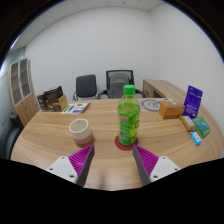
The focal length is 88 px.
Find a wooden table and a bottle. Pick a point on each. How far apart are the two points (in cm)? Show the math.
Wooden table: at (105, 160), depth ≈ 24.8 cm
Bottle: at (127, 117), depth ≈ 22.8 cm
Offset in the image plane ≈ 15.4 cm
Depth offset = 24.8 - 22.8 = 2.0 cm
Distance = √(offset in the image plane² + depth offset²) = √(15.4² + 2.0²) = 15.5 cm
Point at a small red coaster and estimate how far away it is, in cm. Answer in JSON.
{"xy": [122, 147], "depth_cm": 28.7}
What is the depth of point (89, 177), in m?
0.193
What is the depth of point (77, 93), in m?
1.412
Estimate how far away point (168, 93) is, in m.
0.729
